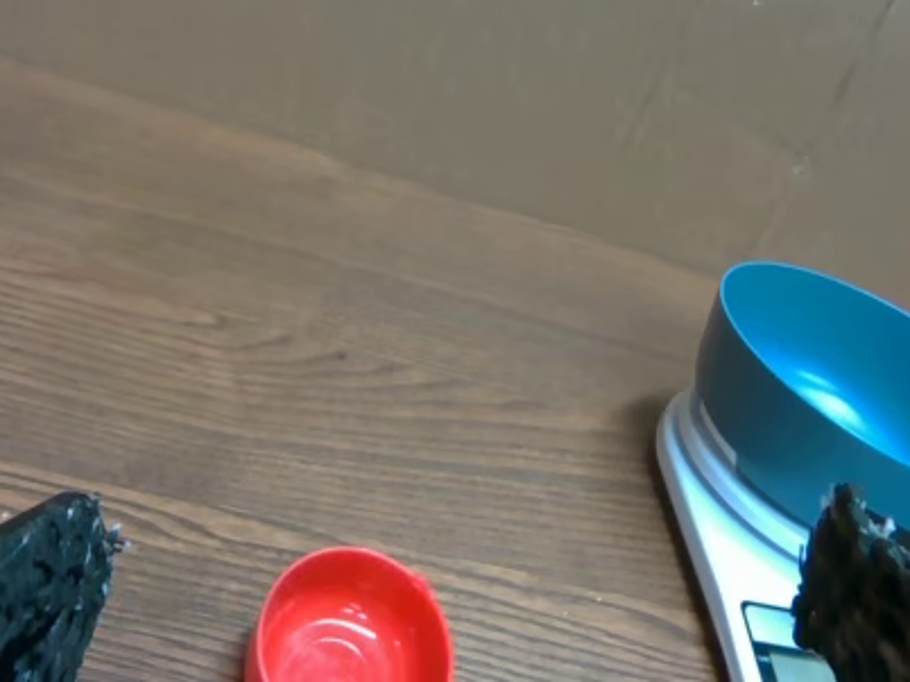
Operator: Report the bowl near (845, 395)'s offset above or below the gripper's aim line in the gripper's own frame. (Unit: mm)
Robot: The up/down move of the end effector in its own frame that lines it up with the bowl near (845, 395) is 178 millimetres down.
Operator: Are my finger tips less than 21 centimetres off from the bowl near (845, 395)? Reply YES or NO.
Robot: NO.
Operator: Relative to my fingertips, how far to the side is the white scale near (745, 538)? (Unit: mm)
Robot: The side-to-side move that centers the gripper on the white scale near (745, 538) is 127 millimetres right.
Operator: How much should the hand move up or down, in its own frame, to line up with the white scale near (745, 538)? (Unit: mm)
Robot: The TCP, moving up or down in the gripper's frame to center on the white scale near (745, 538), needs to go 184 millimetres down.
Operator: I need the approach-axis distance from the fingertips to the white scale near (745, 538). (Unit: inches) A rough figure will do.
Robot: The axial distance from the jaws to the white scale near (745, 538) is 7 inches.
